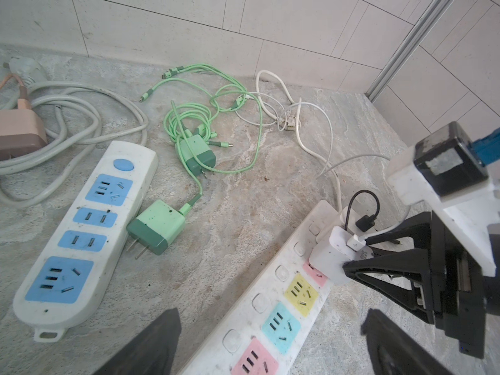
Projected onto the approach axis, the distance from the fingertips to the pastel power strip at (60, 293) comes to 0.056 m.
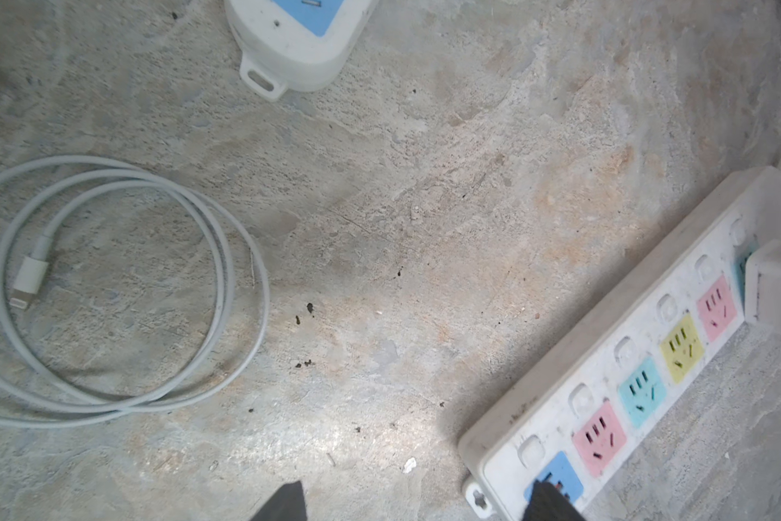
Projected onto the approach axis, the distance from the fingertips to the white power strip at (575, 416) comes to 0.099 m.
